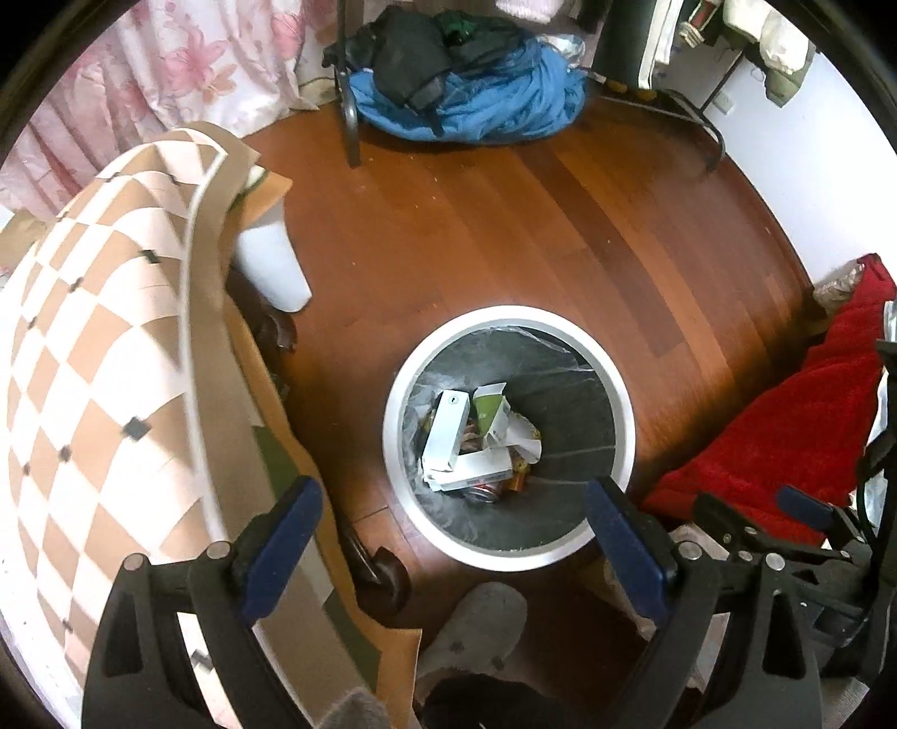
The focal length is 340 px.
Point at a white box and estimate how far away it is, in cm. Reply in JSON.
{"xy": [447, 431], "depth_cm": 43.2}
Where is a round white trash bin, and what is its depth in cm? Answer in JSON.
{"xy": [565, 383], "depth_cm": 38.1}
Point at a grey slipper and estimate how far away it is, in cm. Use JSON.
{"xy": [484, 628], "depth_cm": 42.2}
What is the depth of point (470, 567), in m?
0.509
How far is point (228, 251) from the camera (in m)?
0.318
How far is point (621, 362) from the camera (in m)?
0.623
